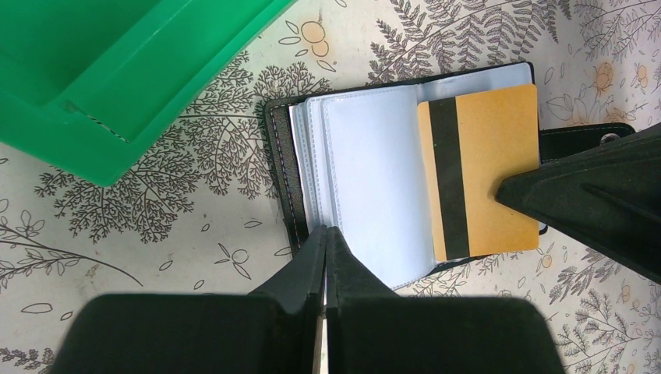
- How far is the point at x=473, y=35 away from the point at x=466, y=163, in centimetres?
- Roughly 7.5 cm.
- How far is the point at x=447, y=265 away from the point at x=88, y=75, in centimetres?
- Roughly 18.0 cm.
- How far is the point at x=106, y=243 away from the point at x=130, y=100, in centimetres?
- Roughly 6.4 cm.
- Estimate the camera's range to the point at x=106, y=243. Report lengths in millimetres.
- I'd say 127 mm.
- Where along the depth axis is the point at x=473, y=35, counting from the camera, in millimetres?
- Estimated at 184 mm.
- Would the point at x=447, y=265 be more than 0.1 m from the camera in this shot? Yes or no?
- Yes
